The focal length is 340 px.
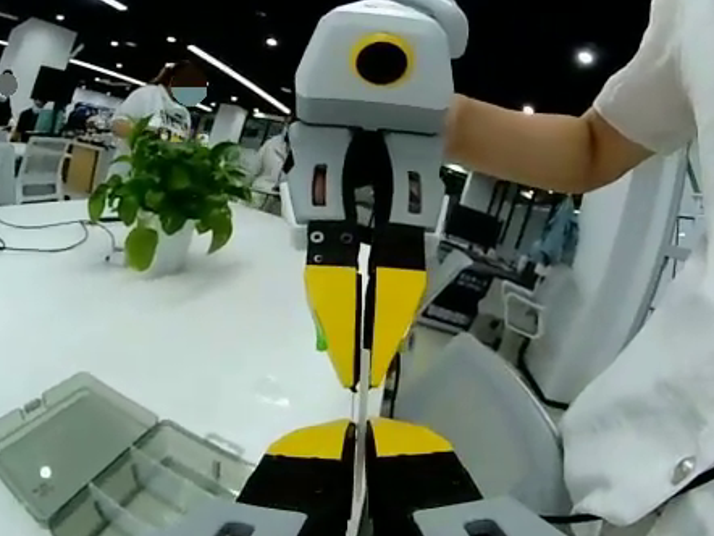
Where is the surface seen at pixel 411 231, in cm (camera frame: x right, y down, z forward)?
(2.3, -1.5, 14.2)

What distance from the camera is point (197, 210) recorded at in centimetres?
60.4

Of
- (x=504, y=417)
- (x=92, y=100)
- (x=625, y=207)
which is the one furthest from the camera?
(x=92, y=100)

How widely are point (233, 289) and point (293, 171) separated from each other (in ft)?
1.94

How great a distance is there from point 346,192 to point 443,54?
8.1 cm

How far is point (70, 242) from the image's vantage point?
584 mm

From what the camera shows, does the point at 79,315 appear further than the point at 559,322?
No

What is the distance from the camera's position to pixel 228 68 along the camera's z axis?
13.838 ft

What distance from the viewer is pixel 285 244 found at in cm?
124.6

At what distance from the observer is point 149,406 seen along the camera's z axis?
0.975ft

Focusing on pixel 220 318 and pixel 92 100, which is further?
pixel 92 100

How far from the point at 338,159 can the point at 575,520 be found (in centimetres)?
22.2

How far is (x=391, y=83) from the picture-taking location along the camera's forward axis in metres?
0.14

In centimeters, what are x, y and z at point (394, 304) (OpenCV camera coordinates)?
(1.4, 1.4, 12.7)

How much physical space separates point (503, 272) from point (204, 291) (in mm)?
2605

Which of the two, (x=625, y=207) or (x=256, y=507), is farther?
(x=625, y=207)

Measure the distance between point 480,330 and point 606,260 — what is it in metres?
1.33

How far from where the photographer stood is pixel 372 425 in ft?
0.34

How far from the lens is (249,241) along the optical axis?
1130mm

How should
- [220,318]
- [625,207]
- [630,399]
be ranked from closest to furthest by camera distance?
[630,399]
[220,318]
[625,207]

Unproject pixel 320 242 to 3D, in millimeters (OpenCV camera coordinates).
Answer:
(-15, -10, 136)

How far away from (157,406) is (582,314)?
7.673ft

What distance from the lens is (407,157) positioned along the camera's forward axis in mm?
162
